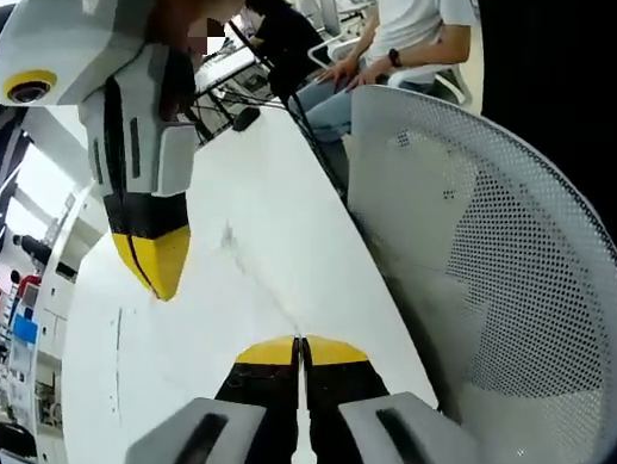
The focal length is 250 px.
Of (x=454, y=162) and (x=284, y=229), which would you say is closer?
(x=454, y=162)

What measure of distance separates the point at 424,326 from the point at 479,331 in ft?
0.235

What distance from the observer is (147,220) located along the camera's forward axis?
0.318 ft

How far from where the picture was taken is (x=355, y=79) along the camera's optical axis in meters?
0.732

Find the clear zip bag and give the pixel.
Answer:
(247,272)

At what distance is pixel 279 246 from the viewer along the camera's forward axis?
369 mm

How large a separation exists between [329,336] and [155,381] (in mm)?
333

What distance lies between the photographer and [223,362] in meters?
0.303

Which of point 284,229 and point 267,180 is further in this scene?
point 267,180

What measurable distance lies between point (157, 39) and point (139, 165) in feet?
0.176

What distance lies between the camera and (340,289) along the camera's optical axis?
293mm

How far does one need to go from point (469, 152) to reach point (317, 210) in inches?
9.70

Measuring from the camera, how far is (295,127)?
0.528 metres

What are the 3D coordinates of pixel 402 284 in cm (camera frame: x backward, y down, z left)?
(-27.5, 6.1, -10.8)

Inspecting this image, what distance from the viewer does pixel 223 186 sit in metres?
0.530

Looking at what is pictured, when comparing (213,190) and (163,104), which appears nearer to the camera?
(163,104)

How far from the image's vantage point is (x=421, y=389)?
19.4 cm

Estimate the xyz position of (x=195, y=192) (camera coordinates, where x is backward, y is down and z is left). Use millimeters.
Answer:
(-580, -96, 280)
